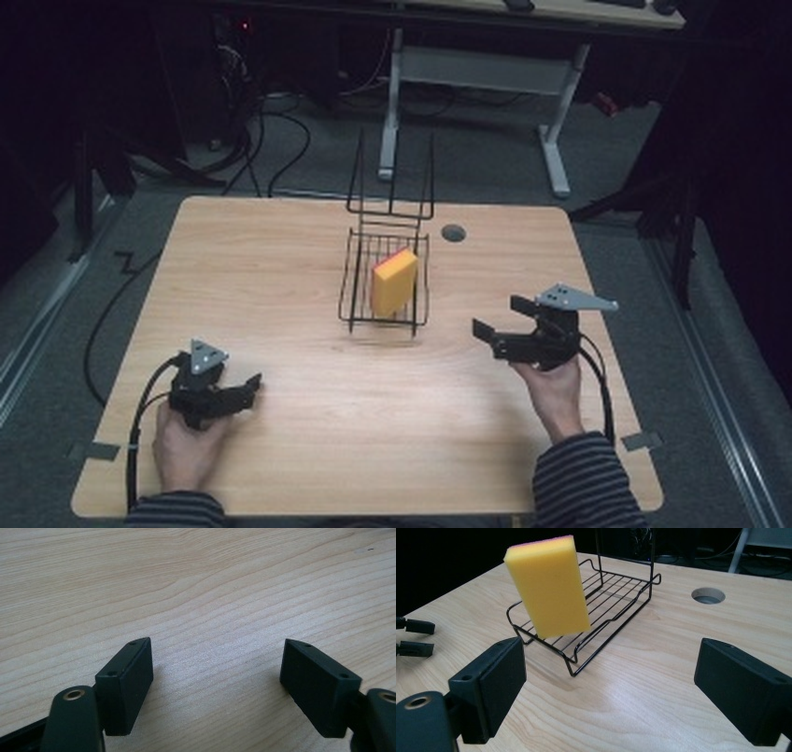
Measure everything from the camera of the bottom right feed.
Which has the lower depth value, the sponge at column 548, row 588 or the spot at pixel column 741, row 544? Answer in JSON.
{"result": "sponge at column 548, row 588"}
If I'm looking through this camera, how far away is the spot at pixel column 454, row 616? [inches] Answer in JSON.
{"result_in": 16.6}
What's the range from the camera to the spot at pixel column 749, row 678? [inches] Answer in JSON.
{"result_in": 2.7}
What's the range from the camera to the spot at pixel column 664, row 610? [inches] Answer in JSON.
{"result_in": 12.8}
